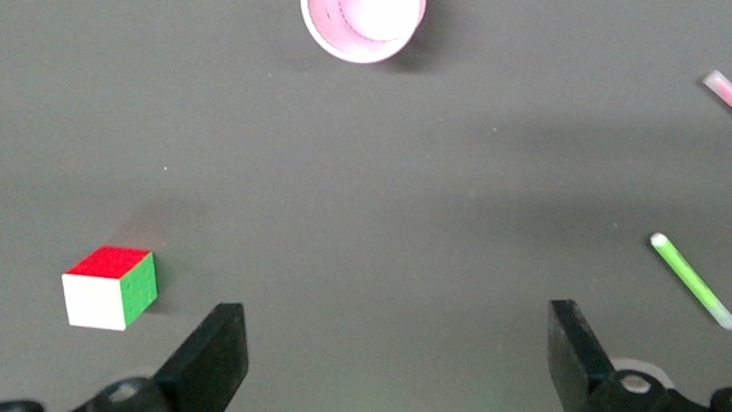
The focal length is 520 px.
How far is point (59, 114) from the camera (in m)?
0.534
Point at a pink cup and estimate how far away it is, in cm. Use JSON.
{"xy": [361, 3], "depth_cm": 47.7}
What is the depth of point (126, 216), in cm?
56.3
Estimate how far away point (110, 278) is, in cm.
52.1
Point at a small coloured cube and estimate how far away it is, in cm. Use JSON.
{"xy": [108, 286], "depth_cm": 52.1}
